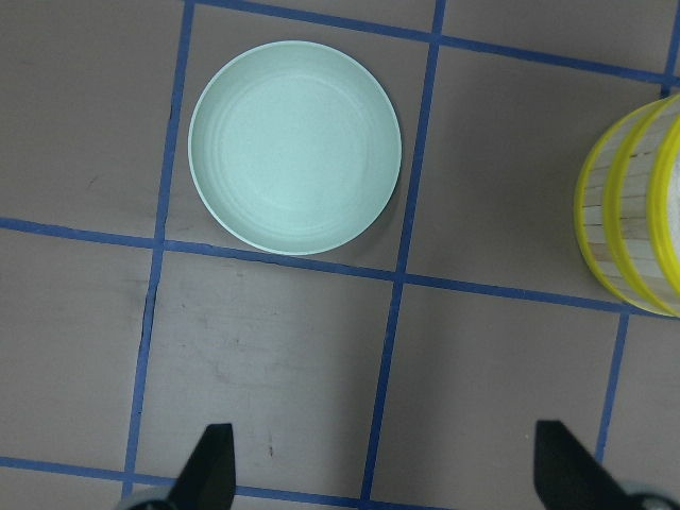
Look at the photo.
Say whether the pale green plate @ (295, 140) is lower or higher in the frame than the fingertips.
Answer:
Higher.
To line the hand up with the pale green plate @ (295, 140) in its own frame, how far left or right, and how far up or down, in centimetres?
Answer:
Left 5.9 centimetres, up 13.7 centimetres.
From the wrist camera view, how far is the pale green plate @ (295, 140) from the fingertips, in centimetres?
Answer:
37.0 centimetres.
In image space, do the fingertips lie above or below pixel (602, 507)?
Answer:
Above.
